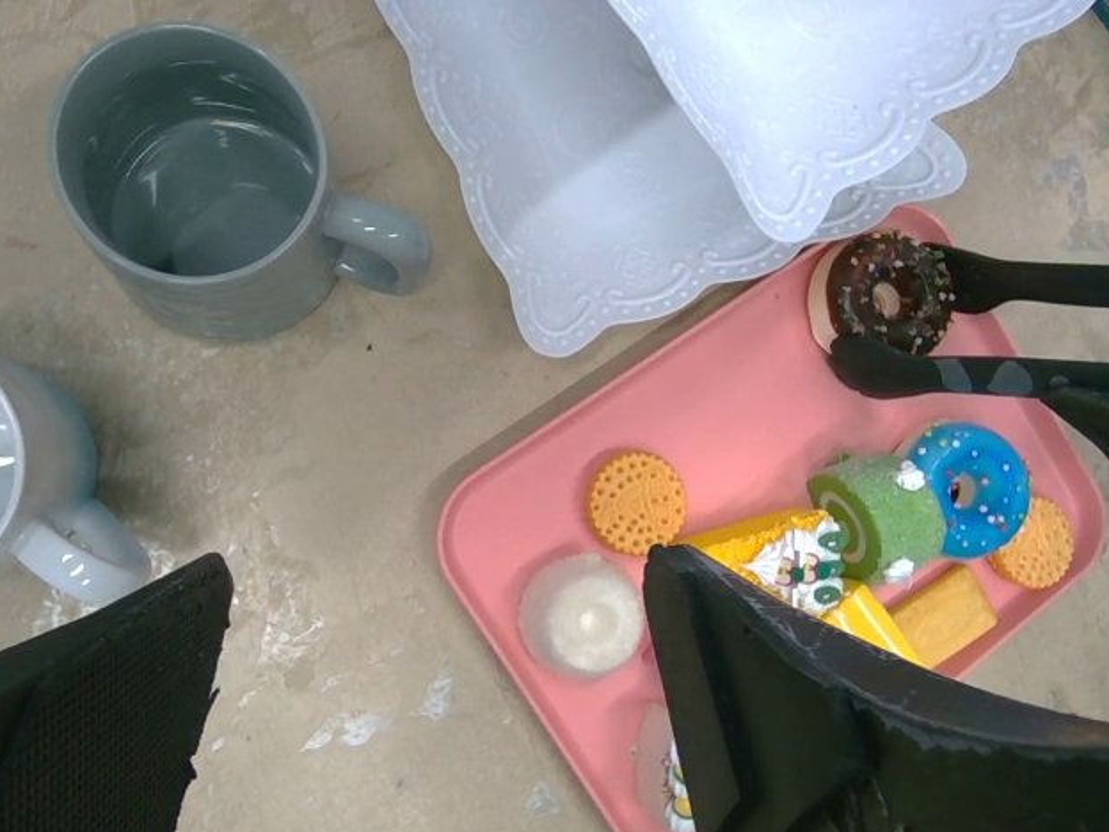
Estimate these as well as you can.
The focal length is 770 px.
To drag the grey mug away from the centre of the photo, which way should it be pulled, right or left?
left

If the chocolate donut seen at (884, 283) were nudged slightly to the right in the image, would the gap between it and the grey mug in the photo shrink?
no

Moving the blue donut seen at (967, 461) away from the photo's centre by pushing: which side is the pusher on, left or right?
left

Which side, left or right, should the arm veer to avoid clipping the blue donut seen at (967, 461)?
left

